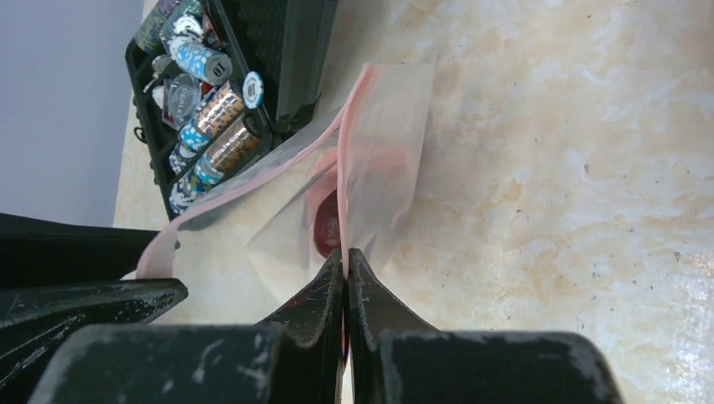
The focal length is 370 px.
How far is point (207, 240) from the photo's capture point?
523mm

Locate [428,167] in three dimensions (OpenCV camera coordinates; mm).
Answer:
(70, -36, 354)

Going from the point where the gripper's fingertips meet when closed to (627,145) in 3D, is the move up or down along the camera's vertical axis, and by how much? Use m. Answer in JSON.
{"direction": "up", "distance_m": 0.065}

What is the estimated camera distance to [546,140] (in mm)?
301

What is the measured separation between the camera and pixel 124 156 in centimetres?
66.5

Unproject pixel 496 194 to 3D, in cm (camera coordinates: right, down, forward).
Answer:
(12.2, -0.9, 31.9)

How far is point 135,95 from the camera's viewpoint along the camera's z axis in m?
0.551

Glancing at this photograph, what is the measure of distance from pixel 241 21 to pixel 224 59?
50 mm

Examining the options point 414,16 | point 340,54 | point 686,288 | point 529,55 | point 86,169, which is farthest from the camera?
point 86,169

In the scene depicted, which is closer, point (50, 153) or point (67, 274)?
point (67, 274)

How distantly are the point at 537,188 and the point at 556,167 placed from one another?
2.2 centimetres

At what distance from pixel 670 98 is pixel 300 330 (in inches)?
12.61

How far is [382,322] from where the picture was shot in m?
0.077

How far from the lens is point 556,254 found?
29.2 centimetres

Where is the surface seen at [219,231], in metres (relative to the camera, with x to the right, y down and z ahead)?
(-0.194, 0.037, 0.512)

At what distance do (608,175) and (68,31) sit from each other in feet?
2.715

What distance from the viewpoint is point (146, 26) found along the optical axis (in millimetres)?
526

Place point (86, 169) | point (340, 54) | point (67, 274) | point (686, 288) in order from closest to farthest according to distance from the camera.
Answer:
point (67, 274), point (686, 288), point (340, 54), point (86, 169)

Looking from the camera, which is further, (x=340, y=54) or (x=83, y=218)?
(x=83, y=218)

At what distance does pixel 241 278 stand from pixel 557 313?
0.369 m

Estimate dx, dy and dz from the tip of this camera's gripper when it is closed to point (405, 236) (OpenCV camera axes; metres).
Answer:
(0.052, 0.011, 0.213)

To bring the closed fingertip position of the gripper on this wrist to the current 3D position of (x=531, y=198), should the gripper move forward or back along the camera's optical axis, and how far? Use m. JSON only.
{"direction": "forward", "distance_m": 0.156}

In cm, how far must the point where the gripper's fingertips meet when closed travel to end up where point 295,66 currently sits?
21.4

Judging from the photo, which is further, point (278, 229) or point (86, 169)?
point (86, 169)

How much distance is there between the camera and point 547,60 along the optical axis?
0.997ft

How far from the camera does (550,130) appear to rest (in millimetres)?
300

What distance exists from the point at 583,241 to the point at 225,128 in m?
0.385
